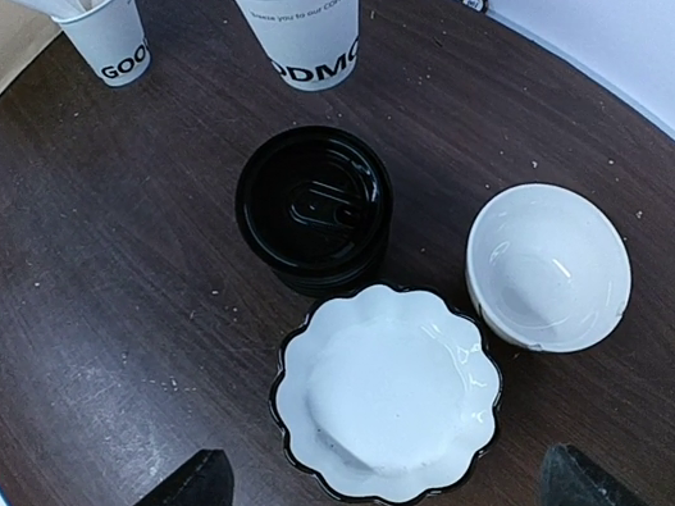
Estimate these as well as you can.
1. Drag the cup at pixel x=106, y=33 horizontally toward the nearest side edge of the frame. Which of its sides is at the front, left or right?
left
2. Suppose you stand behind the camera facing the same way. Which shoulder, left or right, is the cup at pixel x=106, y=33 closer to?
left
